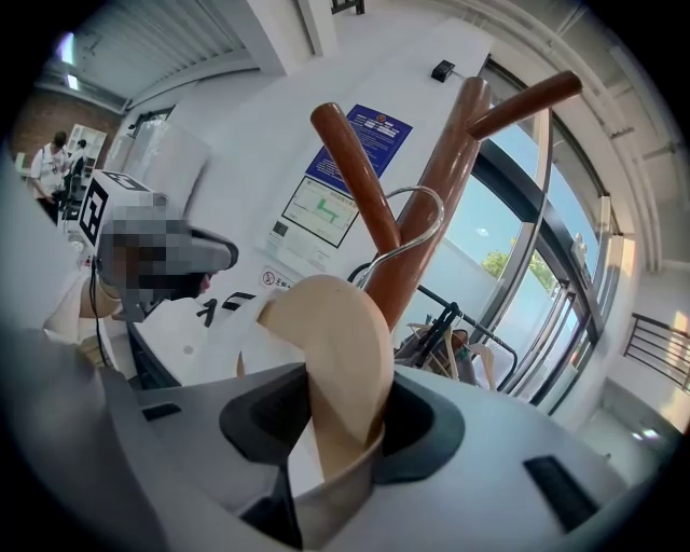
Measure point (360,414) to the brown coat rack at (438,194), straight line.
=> approx. 142 mm
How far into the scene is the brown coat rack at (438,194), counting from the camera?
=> approx. 98 mm
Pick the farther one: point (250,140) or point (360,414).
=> point (250,140)
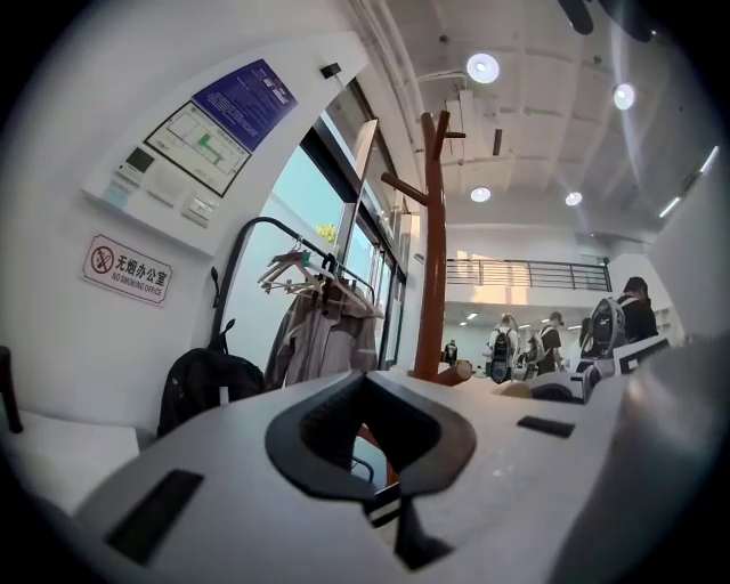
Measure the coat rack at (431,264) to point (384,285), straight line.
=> approx. 2731 mm
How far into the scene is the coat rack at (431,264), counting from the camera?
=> approx. 233 mm
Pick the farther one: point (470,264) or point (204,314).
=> point (470,264)
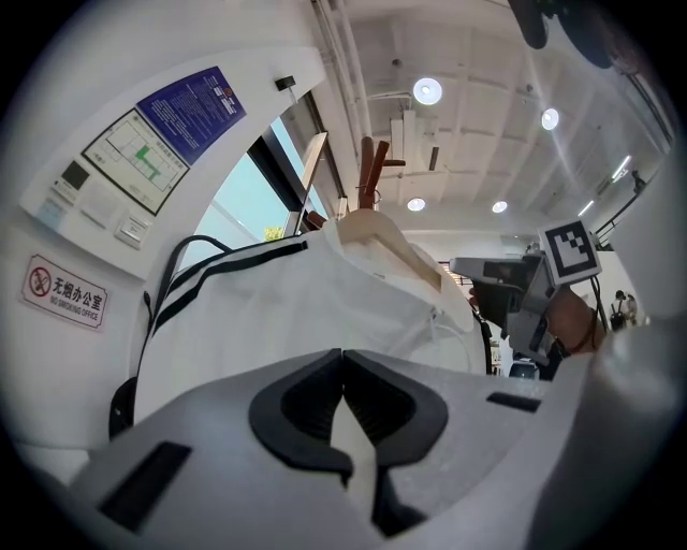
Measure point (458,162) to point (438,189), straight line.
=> approx. 1168 mm
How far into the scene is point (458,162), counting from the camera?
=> approx. 3495 mm
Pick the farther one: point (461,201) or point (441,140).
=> point (461,201)
